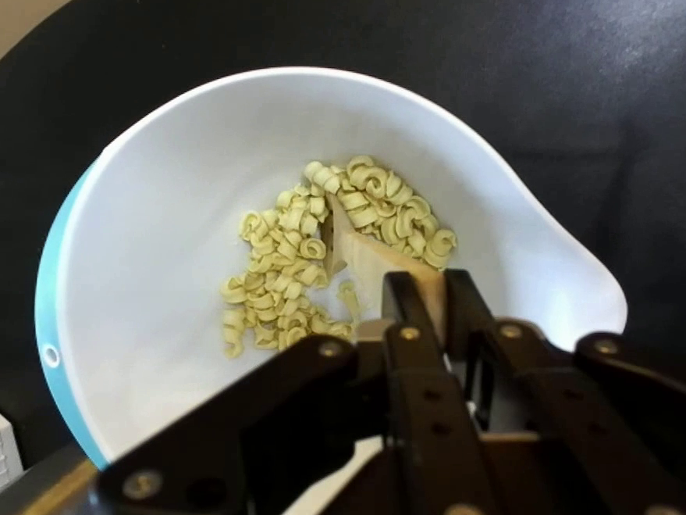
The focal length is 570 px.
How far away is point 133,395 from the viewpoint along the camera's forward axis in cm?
36.3

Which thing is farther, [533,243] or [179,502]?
[533,243]

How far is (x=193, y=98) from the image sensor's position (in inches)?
12.14

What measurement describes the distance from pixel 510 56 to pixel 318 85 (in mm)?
173

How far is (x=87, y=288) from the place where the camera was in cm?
33.9

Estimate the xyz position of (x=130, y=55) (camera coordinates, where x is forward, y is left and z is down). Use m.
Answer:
(0.485, 0.181, -0.172)

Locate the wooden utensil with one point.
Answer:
(383,252)

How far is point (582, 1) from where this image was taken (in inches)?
15.32

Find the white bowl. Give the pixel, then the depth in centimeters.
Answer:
(153,236), 37.1 centimeters

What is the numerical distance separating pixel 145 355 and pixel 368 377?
294mm

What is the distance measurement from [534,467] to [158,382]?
0.333m

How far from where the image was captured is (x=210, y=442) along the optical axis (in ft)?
0.300

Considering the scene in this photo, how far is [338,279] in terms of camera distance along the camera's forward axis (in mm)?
432

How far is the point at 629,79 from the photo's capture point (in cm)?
38.8

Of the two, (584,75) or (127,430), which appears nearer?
(127,430)

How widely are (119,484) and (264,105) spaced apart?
27.2 centimetres

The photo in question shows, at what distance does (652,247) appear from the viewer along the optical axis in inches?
15.66

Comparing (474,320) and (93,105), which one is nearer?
(474,320)

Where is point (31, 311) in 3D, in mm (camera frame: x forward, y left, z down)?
(556, 307, 53)
